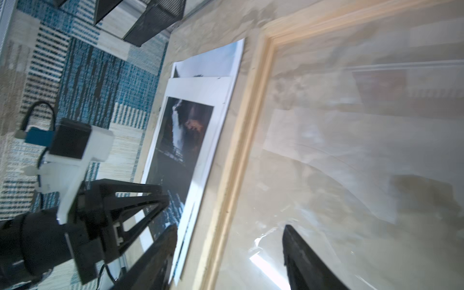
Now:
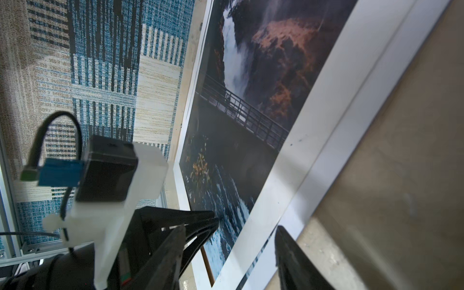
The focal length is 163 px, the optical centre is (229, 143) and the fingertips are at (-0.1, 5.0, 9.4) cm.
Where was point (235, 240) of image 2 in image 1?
[179, 220]
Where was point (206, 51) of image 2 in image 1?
[163, 124]
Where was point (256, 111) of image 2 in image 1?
[186, 156]
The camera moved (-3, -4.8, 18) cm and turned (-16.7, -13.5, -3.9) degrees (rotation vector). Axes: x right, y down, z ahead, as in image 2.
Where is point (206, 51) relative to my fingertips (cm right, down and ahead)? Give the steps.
In image 1: (163, 124)
Lens distortion: small, but non-square pixels can throw off triangulation
Depth: about 27.3 cm
Right of the camera: about -3.8 cm
Down from the camera: about -14.4 cm
Offset = (right, down, depth) - fingertips = (-3.8, -14.4, 27.3) - (-0.1, 5.0, 9.4) = (-3.7, -19.4, 17.9) cm
Would the fingertips close on that exact spot? no
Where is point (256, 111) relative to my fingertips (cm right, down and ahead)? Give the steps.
In image 1: (186, 156)
Lens distortion: small
Without the rotation = (186, 156) rotated by (16.7, 13.5, 3.9) degrees = (226, 106)
Shift in x = 226 - 256 = -30 px
Pixels from centre = 226 - 229 = -3 px
Depth = (focal length * move right - pixels from centre * move ahead) / shift = (163 * (-3) - (-3) * 18) / (-30) = (-489 - (-54)) / (-30) = -435 / (-30) = 14.5 cm
Right of the camera = (x - centre x) * depth / focal length = (256 - 229) * 14.5 / 163 = 2.4 cm
Down from the camera = (y - centre y) * depth / focal length = (111 - 143) * 14.5 / 163 = -2.8 cm
Offset = (right, down, depth) - fingertips = (2.4, -2.8, 14.5) - (-0.1, 5.0, 9.4) = (2.5, -7.8, 5.1) cm
Would the fingertips close on that exact spot? no
